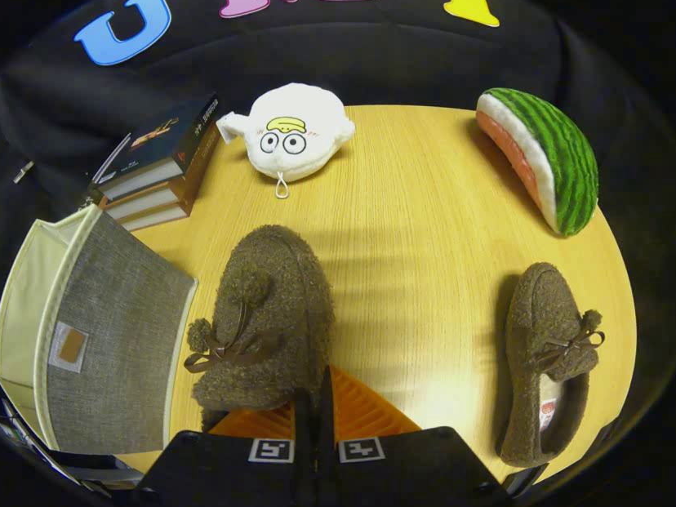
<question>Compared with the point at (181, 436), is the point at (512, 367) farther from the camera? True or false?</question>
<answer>True</answer>
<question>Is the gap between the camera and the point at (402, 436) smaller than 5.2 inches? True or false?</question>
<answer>True</answer>
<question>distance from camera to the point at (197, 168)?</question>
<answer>The distance from the camera to the point at (197, 168) is 15.8 inches.</answer>
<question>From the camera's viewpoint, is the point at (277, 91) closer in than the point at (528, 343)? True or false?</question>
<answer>False</answer>
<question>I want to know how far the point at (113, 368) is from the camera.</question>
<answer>The point at (113, 368) sits 5.9 inches from the camera.</answer>
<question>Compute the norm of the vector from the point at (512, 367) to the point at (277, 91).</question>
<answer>The vector from the point at (512, 367) to the point at (277, 91) has a length of 19.4 inches.</answer>
